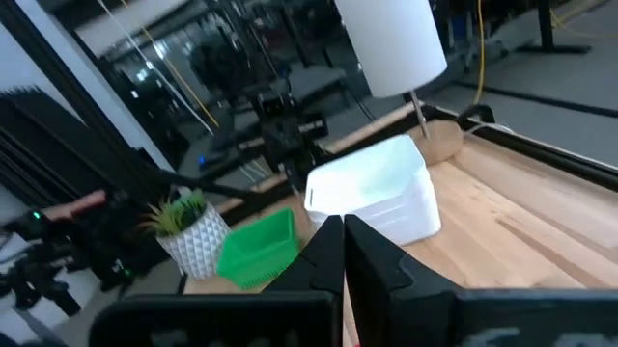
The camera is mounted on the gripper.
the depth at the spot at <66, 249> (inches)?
25.9 inches.
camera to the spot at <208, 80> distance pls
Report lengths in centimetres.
357.6 centimetres.
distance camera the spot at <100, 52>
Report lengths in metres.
3.306 metres.
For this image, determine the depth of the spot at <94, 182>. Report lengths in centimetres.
261.7 centimetres.
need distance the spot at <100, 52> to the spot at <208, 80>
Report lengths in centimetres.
111.6 centimetres.
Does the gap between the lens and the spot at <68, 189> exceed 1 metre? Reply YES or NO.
YES.
